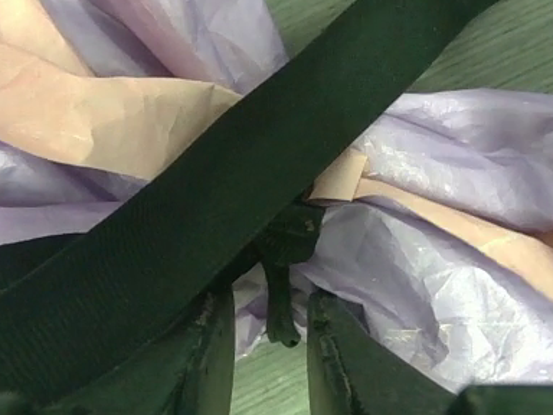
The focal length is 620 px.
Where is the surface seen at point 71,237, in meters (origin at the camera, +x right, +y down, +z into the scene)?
(-0.049, 0.007, 0.147)

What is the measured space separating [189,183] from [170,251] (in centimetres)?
1.4

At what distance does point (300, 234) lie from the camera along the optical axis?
0.430ft

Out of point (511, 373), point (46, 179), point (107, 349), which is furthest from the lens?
point (46, 179)

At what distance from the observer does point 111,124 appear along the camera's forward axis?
0.12m

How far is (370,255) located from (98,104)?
65mm

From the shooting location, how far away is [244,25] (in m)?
0.14

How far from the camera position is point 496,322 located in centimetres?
13.1

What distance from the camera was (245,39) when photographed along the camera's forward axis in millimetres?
137

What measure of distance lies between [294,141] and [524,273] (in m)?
0.06

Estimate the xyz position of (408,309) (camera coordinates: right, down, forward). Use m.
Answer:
(0.028, 0.022, 0.134)

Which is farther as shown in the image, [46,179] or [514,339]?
[46,179]

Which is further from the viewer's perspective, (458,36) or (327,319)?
(458,36)

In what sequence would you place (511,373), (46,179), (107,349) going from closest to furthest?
(107,349) < (511,373) < (46,179)

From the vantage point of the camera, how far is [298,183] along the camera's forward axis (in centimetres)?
12.8

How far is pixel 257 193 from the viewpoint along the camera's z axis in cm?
12.5

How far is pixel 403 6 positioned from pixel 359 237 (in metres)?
0.06

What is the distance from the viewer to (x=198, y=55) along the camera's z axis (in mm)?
134

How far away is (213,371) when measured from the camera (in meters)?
0.10

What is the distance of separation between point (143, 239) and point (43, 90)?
37mm

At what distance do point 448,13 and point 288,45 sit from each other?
0.04 meters

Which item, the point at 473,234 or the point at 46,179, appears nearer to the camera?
the point at 473,234

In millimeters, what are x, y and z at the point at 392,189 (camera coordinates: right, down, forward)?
(25, -4, 137)
